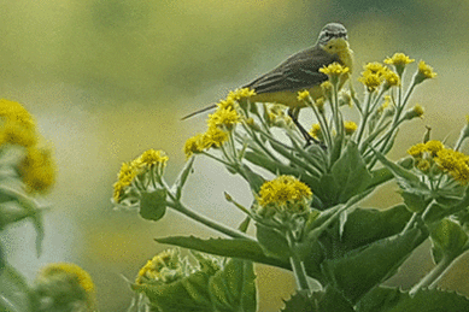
**Measure longest side of the green leaf near (241, 252).
A) 346 mm
B) 123 mm
C) 206 mm**
B

**For my lab report, what is the width of the green stem near (206, 221)? Use millimetres. Roughly is fine.**
6 mm

**Which of the two, the green leaf near (241, 252) or the bird, is further from the camera?
A) the bird
B) the green leaf**
A

**Say the depth of the green stem near (206, 221).
A) 996 mm
B) 3921 mm
C) 1976 mm
D) 502 mm**
A

